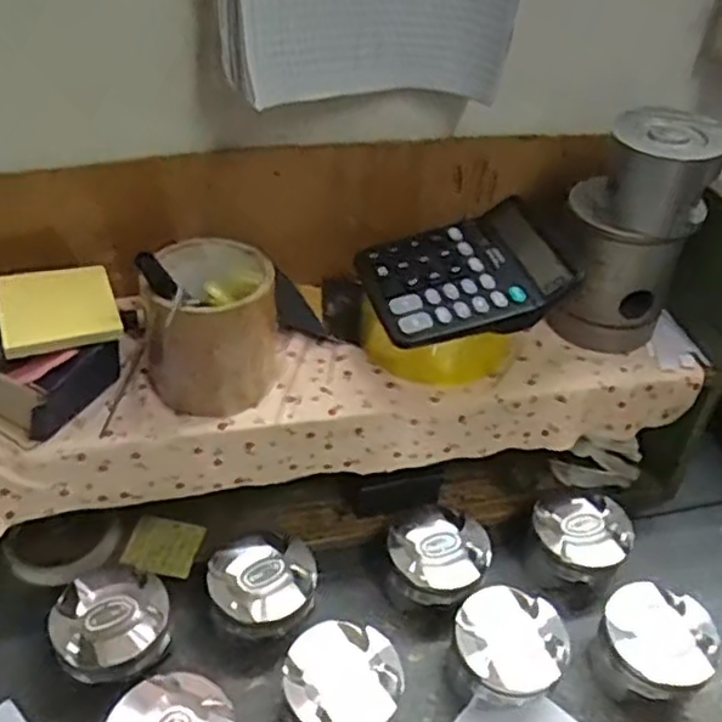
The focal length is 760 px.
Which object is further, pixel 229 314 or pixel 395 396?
pixel 395 396

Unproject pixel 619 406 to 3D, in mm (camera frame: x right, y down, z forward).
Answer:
(209, 37, 617)

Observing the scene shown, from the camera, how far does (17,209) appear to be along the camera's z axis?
54.9 centimetres

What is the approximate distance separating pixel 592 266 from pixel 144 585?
416mm

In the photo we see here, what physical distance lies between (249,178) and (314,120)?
0.218 ft

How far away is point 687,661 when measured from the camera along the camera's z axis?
0.540 m

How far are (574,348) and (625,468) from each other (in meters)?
0.174

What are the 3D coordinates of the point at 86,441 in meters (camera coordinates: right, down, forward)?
(-0.185, 0.054, 0.514)

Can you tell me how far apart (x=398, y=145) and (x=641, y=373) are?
10.54 inches

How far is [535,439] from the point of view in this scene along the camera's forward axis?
24.30 inches

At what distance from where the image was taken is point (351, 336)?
0.642 metres

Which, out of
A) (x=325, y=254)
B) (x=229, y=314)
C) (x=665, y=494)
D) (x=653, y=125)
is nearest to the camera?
(x=229, y=314)

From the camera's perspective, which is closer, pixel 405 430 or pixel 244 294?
pixel 244 294

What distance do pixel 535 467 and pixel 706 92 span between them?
37.9 cm

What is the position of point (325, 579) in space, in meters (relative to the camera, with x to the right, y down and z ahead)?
(-0.029, 0.178, 0.621)

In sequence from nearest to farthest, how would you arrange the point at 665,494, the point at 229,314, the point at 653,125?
1. the point at 229,314
2. the point at 653,125
3. the point at 665,494

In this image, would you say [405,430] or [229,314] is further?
[405,430]

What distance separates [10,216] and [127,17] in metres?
0.165

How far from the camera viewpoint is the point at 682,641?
1.818 ft

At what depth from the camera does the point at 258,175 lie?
59.0 cm

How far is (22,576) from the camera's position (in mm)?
587

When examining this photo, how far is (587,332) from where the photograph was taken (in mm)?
631

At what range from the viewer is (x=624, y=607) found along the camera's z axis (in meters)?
0.574
